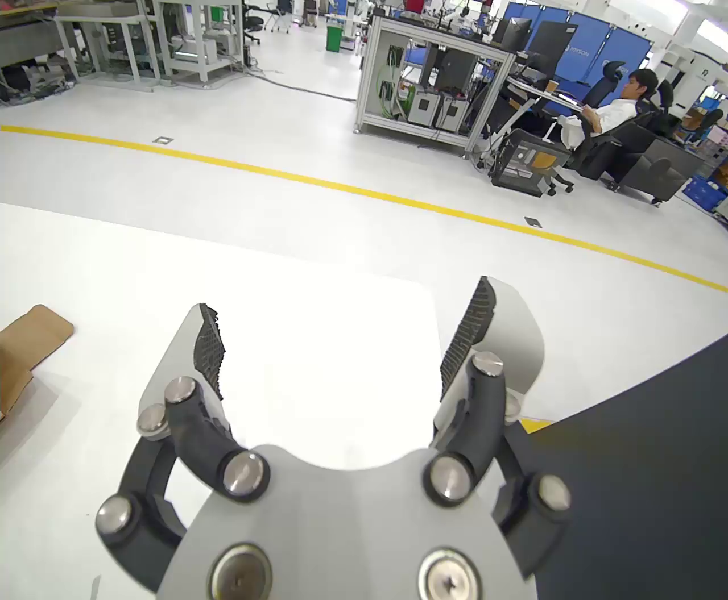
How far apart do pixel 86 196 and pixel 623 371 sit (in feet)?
9.96

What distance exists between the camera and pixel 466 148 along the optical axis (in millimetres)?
2575

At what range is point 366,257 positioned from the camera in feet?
4.88

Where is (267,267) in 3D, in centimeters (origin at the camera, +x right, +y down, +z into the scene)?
(-12.9, -3.7, 42.3)

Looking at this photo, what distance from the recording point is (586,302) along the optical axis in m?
1.53

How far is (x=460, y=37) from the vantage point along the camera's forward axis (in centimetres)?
204.4

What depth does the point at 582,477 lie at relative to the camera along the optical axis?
616 millimetres

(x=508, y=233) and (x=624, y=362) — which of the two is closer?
(x=624, y=362)

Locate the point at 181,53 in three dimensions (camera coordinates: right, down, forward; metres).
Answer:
(-1.842, -2.619, 2.811)

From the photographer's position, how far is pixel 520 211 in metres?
2.13

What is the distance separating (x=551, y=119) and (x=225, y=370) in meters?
3.07

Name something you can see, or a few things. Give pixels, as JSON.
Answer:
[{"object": "carton", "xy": [28, 340]}]

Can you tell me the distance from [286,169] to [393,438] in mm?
2072

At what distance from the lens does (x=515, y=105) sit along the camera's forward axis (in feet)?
7.77

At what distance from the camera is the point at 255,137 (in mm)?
2275

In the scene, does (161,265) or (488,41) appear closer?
(161,265)

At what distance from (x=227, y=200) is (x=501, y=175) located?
7.316 feet

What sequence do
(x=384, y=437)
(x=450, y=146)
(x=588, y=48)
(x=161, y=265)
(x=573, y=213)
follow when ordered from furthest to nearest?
(x=588, y=48) → (x=450, y=146) → (x=573, y=213) → (x=161, y=265) → (x=384, y=437)
